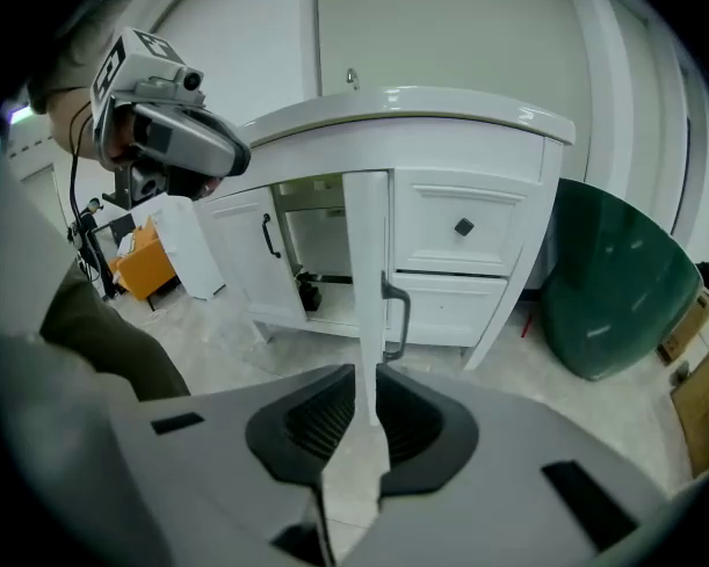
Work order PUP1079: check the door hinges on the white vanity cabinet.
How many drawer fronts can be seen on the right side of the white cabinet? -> There are two drawer fronts on the right side of the white cabinet.
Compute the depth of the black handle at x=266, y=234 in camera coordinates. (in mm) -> 435 millimetres
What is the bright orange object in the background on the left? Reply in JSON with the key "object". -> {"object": "chair"}
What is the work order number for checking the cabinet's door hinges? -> The work order number is PUP1079.
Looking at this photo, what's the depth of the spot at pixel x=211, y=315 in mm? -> 995 millimetres
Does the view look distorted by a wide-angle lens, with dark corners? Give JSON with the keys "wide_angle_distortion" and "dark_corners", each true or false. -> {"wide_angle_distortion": true, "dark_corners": true}
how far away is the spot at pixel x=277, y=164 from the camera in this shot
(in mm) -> 325 millimetres
